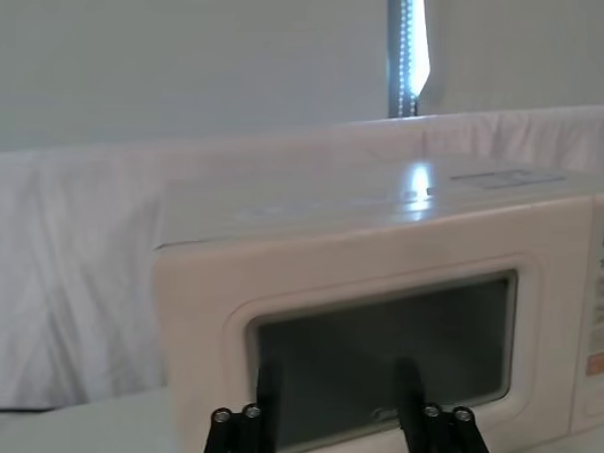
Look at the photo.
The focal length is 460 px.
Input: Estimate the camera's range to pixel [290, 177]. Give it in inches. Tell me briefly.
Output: The range from the camera to pixel [290, 177] is 21.5 inches.
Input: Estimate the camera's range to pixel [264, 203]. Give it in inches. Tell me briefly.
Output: The range from the camera to pixel [264, 203] is 16.1 inches.
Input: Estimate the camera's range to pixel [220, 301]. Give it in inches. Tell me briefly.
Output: The range from the camera to pixel [220, 301] is 11.6 inches.
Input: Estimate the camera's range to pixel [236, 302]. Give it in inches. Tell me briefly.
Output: The range from the camera to pixel [236, 302] is 11.7 inches.
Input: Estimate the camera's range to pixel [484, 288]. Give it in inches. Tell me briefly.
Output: The range from the camera to pixel [484, 288] is 14.2 inches.
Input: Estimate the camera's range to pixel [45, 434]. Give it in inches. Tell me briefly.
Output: The range from the camera to pixel [45, 434] is 19.9 inches.
